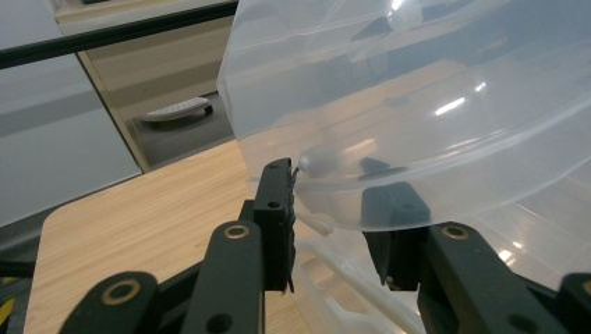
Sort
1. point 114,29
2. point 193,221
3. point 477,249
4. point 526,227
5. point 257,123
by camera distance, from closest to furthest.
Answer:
point 477,249 < point 257,123 < point 526,227 < point 193,221 < point 114,29

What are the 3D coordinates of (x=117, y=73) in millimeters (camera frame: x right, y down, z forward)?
(-686, -361, 1162)

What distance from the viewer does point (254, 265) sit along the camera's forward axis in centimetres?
6.1

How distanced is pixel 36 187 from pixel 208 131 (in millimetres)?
800

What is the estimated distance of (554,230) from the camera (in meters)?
0.29

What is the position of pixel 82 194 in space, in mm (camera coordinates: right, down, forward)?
(-907, 121, 1281)

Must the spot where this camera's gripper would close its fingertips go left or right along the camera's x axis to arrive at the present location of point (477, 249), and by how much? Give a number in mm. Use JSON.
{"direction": "right", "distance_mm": 29}

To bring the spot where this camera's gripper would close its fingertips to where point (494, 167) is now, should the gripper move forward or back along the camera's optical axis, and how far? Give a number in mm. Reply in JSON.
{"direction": "back", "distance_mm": 38}

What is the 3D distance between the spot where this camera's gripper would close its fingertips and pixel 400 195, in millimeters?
38

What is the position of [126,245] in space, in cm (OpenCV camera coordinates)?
(-19.1, 9.0, 33.9)

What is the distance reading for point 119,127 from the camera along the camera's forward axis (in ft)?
4.06

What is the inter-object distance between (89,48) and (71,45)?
4.0cm

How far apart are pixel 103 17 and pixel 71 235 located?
0.99 meters

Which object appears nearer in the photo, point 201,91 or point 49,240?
point 49,240

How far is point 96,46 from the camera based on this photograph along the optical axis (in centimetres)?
82.9

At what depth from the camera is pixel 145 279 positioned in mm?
59

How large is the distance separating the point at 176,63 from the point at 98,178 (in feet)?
1.96

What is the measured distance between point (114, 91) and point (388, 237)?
4.465ft

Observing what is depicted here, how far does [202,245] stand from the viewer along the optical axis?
1.070 feet

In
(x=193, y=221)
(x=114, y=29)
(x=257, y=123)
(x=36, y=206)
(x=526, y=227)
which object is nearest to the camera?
(x=257, y=123)

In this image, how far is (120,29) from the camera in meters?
0.84

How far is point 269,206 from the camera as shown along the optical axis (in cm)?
8.0

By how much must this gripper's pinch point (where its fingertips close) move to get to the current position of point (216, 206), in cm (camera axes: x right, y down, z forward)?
(-10.7, 4.4, 26.0)

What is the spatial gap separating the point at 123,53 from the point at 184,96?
0.28 meters

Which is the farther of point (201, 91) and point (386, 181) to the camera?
point (201, 91)

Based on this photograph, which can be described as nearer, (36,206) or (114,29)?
(114,29)

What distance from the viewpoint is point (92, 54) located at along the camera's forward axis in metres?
1.10
